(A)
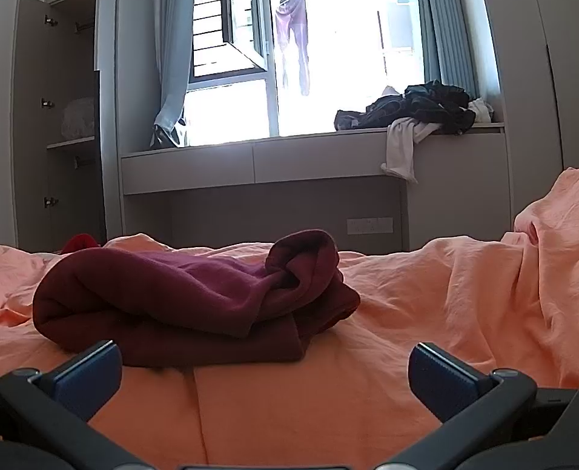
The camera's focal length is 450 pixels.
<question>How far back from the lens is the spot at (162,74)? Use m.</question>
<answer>2.5</answer>
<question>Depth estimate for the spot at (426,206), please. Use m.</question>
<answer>1.9</answer>
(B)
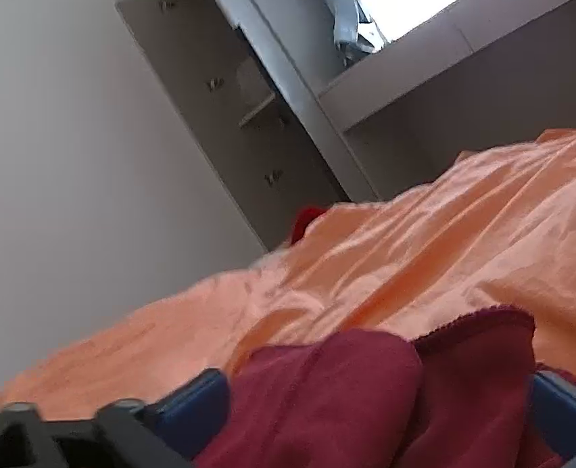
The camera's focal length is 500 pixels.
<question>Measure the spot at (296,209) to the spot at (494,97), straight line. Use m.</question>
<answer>1.1</answer>
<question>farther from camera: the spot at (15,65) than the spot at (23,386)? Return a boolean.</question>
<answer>True</answer>
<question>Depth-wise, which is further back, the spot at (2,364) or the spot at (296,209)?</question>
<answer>spot at (296,209)</answer>
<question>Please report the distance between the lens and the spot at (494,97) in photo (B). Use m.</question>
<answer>2.1</answer>
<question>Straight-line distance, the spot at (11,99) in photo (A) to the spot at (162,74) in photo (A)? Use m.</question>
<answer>0.9</answer>
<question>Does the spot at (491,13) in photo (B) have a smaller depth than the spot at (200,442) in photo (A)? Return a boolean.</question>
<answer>False</answer>
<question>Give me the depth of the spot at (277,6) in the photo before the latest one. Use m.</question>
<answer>2.7</answer>
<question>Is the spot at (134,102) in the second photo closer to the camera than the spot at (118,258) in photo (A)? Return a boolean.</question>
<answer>False</answer>
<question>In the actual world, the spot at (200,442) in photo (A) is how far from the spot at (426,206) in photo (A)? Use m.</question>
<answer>1.8</answer>
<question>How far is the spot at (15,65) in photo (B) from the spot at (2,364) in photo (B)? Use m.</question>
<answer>1.2</answer>
